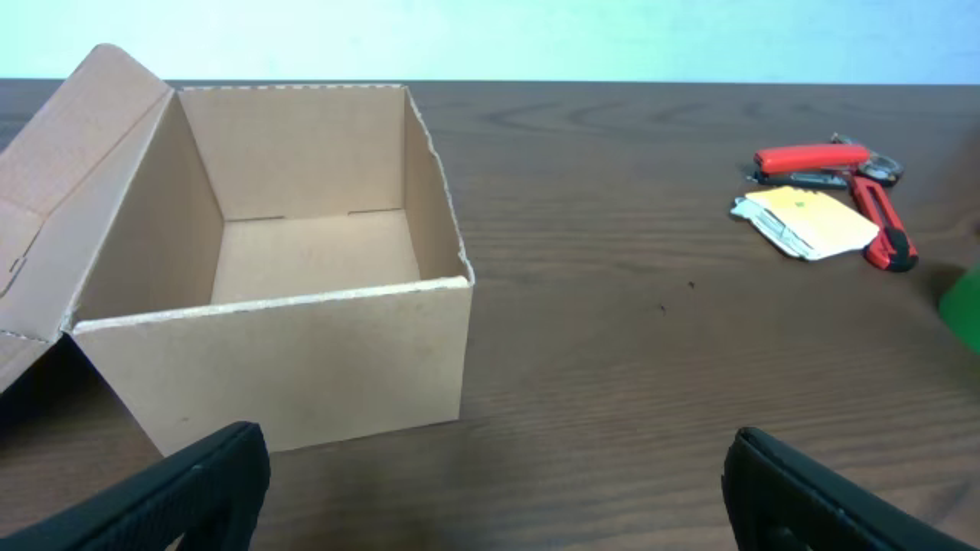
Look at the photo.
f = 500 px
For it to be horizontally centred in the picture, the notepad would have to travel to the left.
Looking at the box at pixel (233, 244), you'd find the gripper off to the right in this shot.
